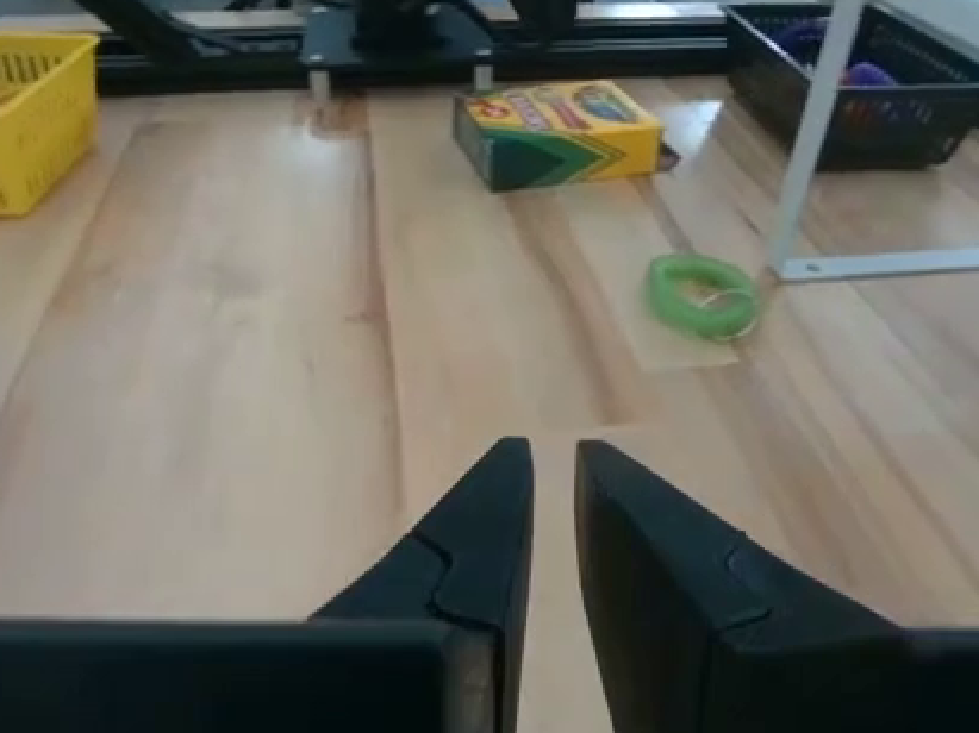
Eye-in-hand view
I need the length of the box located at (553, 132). around 11.0 cm
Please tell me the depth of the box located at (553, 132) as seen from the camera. around 40.1 cm
